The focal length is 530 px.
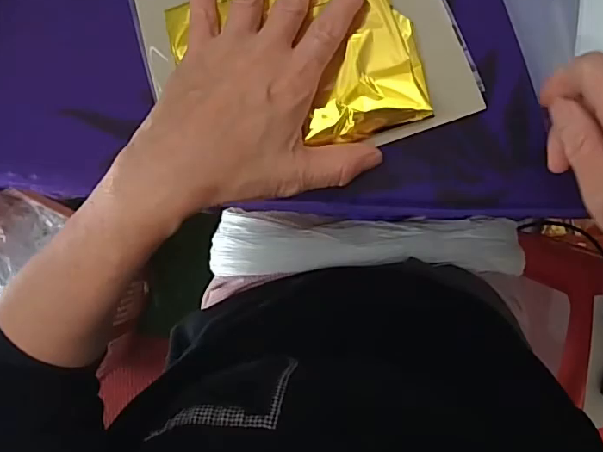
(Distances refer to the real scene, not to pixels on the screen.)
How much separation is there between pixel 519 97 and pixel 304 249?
0.257m

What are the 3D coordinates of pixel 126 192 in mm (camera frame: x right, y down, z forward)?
(-91, -16, 268)

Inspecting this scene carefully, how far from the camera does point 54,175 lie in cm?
33.2

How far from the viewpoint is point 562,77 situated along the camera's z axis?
0.242 metres

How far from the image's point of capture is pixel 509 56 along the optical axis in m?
0.307

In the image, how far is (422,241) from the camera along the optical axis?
1.721 ft

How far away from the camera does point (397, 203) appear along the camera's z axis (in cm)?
31.9

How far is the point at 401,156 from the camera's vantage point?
314 mm

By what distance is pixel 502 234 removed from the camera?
551 millimetres

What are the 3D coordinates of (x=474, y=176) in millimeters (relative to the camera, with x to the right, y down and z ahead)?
(106, -28, 312)

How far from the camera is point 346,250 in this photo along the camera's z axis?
50.5 centimetres

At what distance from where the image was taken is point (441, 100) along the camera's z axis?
1.000 feet

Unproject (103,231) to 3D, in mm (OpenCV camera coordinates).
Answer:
(-107, 5, 274)
